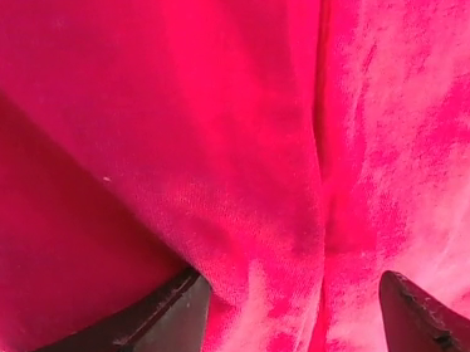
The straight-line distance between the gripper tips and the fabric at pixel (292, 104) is 5.8 centimeters.
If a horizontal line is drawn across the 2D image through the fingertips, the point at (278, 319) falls below it.
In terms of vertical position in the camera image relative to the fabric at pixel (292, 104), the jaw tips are further down.
